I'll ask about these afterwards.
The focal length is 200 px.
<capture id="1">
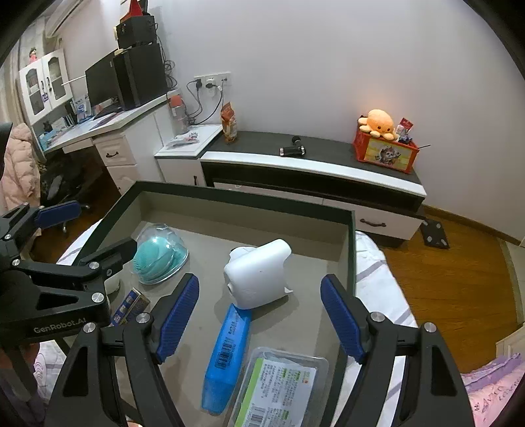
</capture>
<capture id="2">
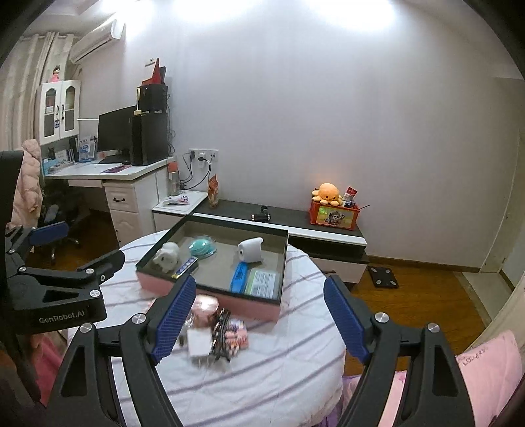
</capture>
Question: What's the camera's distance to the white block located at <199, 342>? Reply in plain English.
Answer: 24.9 cm, roughly.

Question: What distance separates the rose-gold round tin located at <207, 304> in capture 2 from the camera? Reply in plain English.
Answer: Depth: 28.9 cm.

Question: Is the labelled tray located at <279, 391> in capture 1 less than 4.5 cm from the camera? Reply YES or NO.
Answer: NO.

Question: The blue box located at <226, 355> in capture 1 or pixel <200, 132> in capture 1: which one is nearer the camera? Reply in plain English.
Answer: The blue box located at <226, 355> in capture 1 is closer to the camera.

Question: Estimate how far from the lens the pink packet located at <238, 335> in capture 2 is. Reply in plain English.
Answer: I'd say 26.8 cm.

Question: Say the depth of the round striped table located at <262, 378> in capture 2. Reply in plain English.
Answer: The round striped table located at <262, 378> in capture 2 sits about 21.8 cm away.

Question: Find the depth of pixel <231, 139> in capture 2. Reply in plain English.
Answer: About 140.9 cm.

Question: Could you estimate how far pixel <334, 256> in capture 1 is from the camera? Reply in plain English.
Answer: Depth: 21.1 cm.

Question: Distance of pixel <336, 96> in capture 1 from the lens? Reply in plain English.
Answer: It's about 92.7 cm away.

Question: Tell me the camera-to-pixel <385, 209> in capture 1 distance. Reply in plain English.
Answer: Approximately 88.1 cm.

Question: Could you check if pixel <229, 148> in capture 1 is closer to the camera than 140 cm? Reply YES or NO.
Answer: YES.

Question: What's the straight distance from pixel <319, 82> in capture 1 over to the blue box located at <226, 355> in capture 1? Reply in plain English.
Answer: I'd say 117.1 cm.

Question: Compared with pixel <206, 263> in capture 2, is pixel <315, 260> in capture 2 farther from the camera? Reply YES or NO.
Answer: YES.

